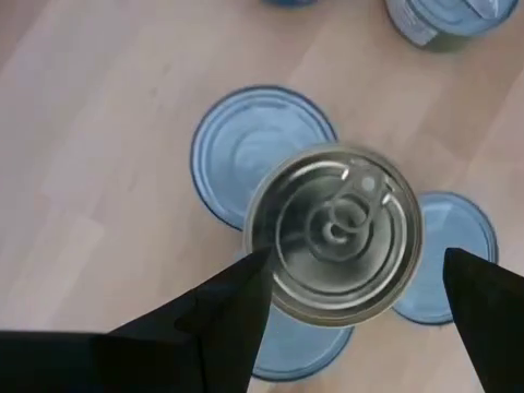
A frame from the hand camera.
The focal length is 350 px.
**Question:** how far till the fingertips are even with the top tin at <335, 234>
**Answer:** 5.4 centimeters in the pointing direction.

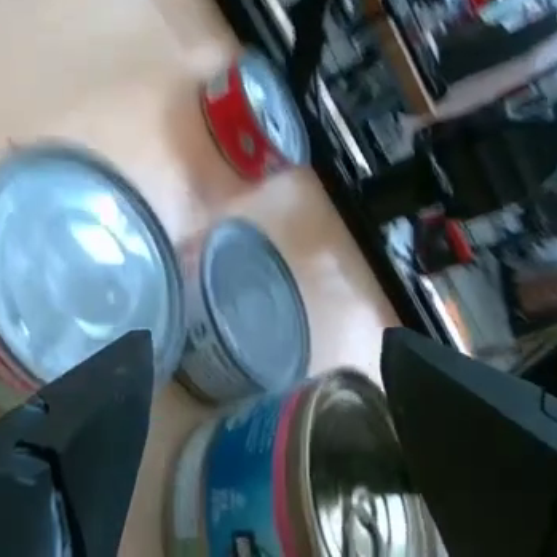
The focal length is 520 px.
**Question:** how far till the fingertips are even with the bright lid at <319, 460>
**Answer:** 2.6 centimeters in the pointing direction.

